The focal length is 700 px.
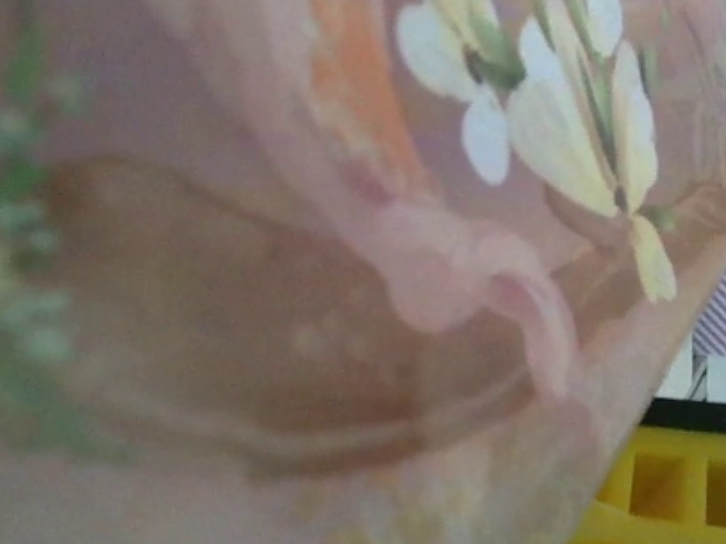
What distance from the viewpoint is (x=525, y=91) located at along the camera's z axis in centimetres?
6.7

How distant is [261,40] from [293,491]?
30 millimetres

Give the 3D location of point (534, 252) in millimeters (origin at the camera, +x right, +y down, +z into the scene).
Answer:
(16, -2, 65)

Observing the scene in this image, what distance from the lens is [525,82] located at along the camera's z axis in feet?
0.219

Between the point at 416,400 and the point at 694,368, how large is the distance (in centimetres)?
65.0

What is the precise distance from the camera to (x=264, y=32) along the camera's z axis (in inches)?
1.90

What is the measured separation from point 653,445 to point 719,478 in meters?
0.012

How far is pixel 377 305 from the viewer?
0.172ft

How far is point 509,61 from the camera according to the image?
6.5 centimetres

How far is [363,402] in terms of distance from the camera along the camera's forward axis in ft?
0.166

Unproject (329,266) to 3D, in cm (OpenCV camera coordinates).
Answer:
(-0.2, 0.0, 5.0)

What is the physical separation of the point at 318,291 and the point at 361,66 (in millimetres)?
18

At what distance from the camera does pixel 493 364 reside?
5.9 centimetres

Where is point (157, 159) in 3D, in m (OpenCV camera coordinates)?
(-0.012, -0.007, 0.044)

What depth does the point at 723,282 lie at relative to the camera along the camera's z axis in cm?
62.8

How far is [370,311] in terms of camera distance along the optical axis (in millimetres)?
52

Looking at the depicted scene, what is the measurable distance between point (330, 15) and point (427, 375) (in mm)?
28
